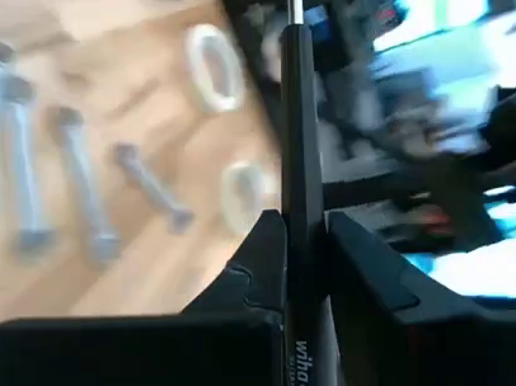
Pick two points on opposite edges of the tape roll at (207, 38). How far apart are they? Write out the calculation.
True size ≈ 11.4 cm
Edge pixels: (206, 24), (224, 111)
Size in pixels = √((224 − 206)² + (111 − 24)²) = 89 px
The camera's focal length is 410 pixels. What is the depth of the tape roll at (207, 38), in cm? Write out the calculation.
Distance = focal length × true size ÷ size in pixels = 410 × 11.4 ÷ 89 = 52.5 cm
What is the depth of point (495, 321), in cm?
3.6
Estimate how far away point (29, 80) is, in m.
0.295
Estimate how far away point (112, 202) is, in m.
0.343
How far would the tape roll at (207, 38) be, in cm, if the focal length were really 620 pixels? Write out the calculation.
Distance = focal length × true size ÷ size in pixels = 620 × 11.4 ÷ 89 = 79.4 cm
